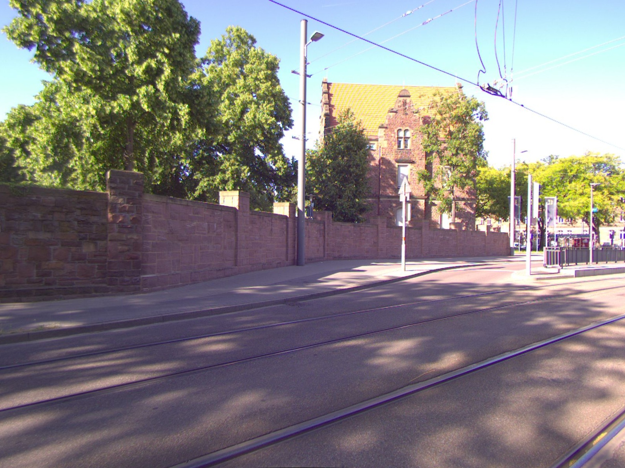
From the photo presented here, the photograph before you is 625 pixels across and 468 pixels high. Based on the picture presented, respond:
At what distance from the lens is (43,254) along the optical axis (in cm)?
800

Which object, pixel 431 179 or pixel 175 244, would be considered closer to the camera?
pixel 175 244

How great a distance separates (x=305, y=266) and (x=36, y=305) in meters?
9.54

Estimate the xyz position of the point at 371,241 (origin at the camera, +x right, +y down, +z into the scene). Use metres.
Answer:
(3.71, 0.45, 24.16)

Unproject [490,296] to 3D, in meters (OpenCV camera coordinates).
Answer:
(4.68, 1.58, 10.22)

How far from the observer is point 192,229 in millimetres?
10849

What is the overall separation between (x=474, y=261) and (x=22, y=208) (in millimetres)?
22339

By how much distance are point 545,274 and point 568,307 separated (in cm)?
827

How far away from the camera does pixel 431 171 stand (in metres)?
44.6

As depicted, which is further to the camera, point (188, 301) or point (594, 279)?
point (594, 279)

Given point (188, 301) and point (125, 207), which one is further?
point (125, 207)

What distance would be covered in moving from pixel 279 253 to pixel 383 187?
29.6 meters

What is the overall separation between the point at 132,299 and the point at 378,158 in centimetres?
3861

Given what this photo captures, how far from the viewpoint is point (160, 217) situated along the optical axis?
9.64 meters

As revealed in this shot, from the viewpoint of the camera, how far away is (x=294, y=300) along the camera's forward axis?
29.8 ft

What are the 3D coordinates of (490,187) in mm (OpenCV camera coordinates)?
(27394, -6967, 59938)

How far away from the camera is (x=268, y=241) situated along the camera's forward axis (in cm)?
1525

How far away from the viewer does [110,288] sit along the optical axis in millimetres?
8662

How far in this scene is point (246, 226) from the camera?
13.4 metres

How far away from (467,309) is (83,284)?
840cm

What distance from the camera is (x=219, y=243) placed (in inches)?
475

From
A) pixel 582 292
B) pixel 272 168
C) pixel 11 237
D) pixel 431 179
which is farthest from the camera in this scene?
pixel 431 179

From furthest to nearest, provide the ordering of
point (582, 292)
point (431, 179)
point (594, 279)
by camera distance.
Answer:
point (431, 179)
point (594, 279)
point (582, 292)
